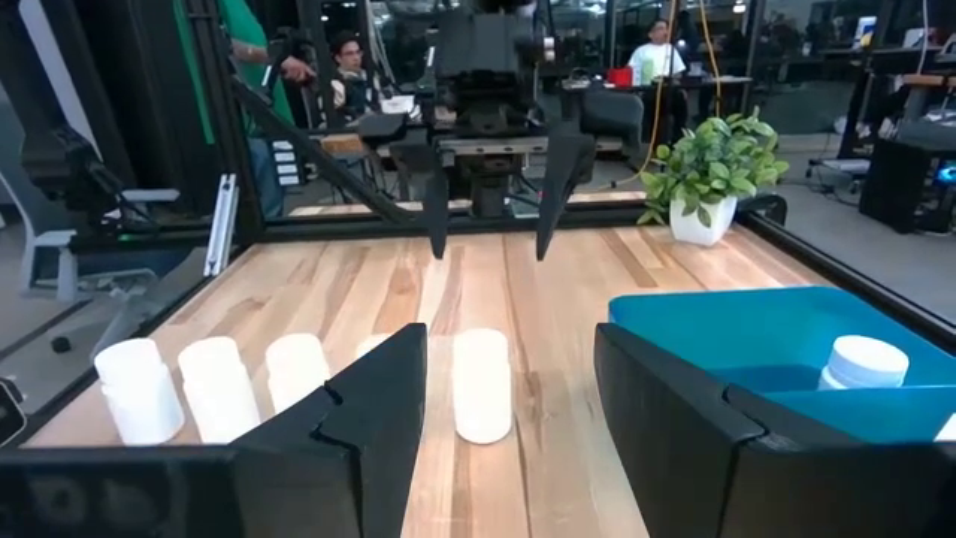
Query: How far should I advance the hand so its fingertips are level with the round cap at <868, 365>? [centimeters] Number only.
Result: 14.7
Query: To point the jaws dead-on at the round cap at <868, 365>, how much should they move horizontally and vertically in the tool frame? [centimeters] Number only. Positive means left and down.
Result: -21.8, 9.8
